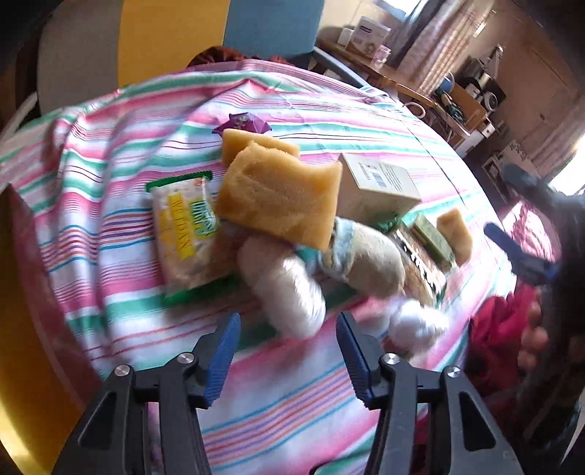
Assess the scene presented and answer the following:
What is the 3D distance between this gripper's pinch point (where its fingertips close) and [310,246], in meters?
0.043

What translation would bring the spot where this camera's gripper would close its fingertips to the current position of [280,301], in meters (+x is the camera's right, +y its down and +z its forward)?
(-0.004, -0.005, 0.009)

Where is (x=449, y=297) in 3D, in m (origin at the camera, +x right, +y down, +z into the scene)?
(0.209, 0.055, 0.232)

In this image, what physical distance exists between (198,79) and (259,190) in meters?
0.262

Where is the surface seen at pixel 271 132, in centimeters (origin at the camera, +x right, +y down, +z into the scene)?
(-2.1, -15.9, 26.1)

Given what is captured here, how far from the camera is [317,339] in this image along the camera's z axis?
6.50 inches

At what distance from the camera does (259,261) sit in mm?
143

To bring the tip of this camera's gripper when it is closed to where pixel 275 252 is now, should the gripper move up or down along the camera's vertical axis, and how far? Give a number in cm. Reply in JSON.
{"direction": "up", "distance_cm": 3.6}

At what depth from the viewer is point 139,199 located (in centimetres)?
16.2

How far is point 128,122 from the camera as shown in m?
0.202

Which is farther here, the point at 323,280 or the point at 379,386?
the point at 323,280

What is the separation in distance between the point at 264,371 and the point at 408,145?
48.3 cm

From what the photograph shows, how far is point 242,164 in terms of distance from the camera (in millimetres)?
130

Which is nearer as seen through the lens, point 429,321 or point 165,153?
point 429,321

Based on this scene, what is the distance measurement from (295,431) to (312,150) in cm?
29.9

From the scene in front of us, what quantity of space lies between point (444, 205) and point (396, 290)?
0.898 ft

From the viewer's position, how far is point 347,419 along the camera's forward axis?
14.0cm

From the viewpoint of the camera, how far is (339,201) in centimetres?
21.7

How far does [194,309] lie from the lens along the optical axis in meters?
0.147

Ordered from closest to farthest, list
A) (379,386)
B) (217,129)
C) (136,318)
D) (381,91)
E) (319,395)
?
(379,386) → (136,318) → (319,395) → (217,129) → (381,91)

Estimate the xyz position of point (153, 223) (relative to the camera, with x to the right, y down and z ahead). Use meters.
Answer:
(-0.112, -0.027, 0.163)

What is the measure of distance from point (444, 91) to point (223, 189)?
1974 mm

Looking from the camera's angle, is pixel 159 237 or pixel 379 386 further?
pixel 159 237

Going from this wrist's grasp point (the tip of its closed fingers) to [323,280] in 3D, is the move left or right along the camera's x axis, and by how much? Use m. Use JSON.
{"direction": "right", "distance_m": 0.030}

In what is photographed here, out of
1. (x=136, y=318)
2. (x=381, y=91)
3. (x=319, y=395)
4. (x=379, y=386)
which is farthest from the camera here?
(x=381, y=91)

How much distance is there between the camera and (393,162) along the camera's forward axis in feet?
1.070

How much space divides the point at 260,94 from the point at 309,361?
1.238 feet
